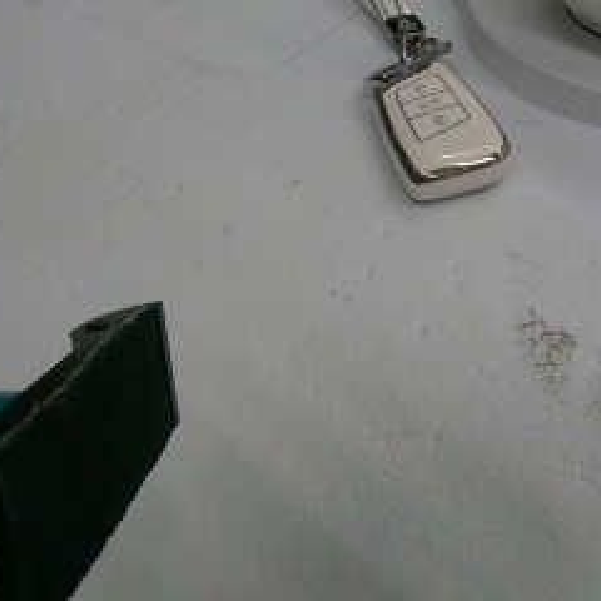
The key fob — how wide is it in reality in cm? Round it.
~4 centimeters

